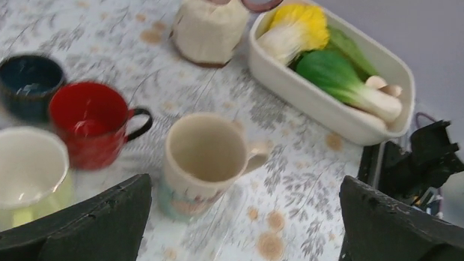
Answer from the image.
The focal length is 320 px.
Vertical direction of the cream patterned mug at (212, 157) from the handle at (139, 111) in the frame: down
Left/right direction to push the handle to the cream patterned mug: right.
